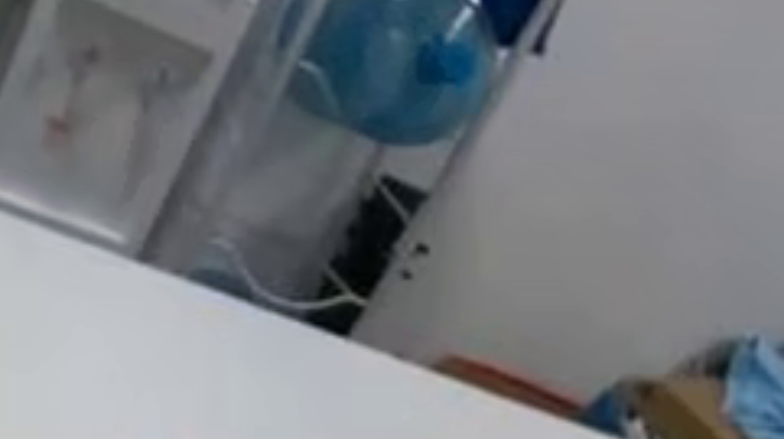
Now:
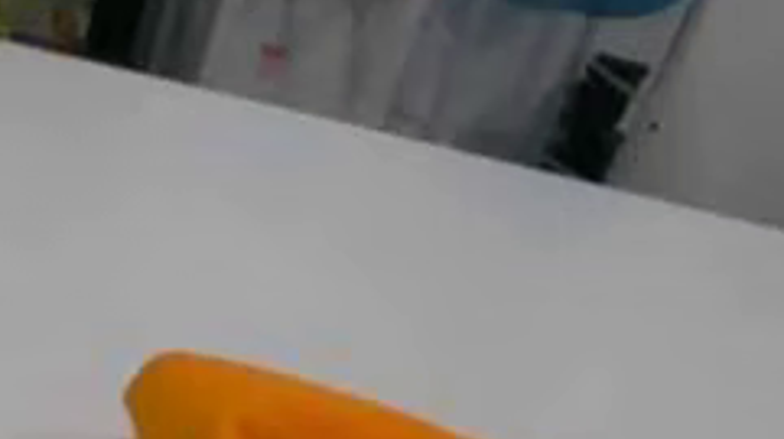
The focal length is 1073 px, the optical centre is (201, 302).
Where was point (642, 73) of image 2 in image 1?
[420, 198]
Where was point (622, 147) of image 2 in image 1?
[390, 266]
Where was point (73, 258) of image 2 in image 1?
out of view
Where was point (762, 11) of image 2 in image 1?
[539, 159]
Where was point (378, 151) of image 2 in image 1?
out of view
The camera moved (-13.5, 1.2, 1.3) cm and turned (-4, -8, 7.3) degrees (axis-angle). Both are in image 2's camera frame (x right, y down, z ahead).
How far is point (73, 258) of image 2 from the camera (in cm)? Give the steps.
Match in image 1: out of view, so can't triangulate
Estimated depth ≈ 37.6 cm
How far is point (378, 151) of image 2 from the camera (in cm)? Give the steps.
Match in image 1: out of view, so can't triangulate
Estimated depth ≈ 57.7 cm
